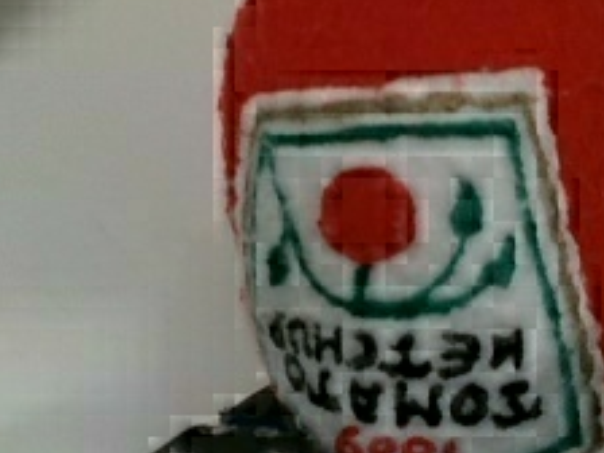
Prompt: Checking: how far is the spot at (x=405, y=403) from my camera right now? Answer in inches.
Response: 4.8in from the camera.

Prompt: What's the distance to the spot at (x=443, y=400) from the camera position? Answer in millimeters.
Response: It's roughly 123mm from the lens.

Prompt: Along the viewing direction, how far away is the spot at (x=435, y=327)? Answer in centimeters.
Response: Roughly 12.0cm.

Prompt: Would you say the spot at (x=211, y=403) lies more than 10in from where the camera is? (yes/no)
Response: no

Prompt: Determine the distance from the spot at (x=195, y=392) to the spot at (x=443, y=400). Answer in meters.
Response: That's roughly 0.102m.

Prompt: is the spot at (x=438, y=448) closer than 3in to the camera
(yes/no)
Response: no

